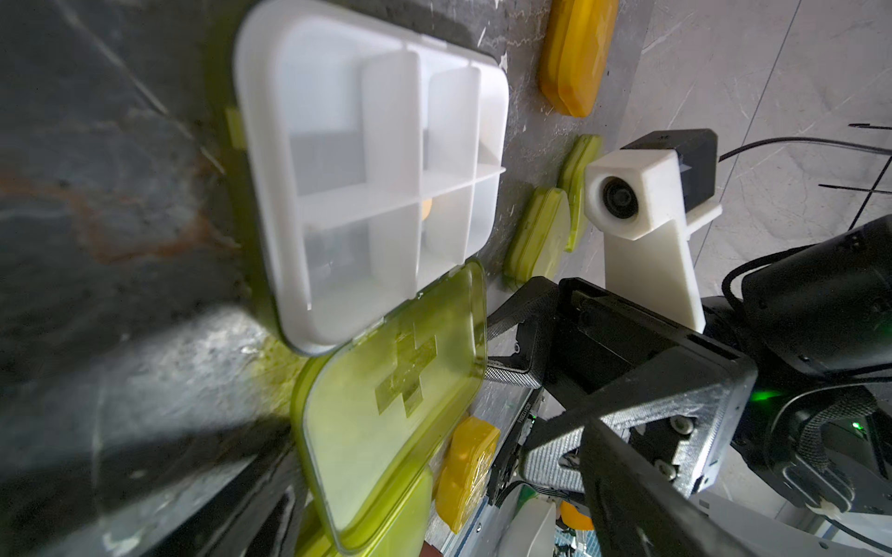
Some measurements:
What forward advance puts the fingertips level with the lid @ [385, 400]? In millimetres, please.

Approximately 18 millimetres.

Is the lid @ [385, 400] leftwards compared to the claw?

yes

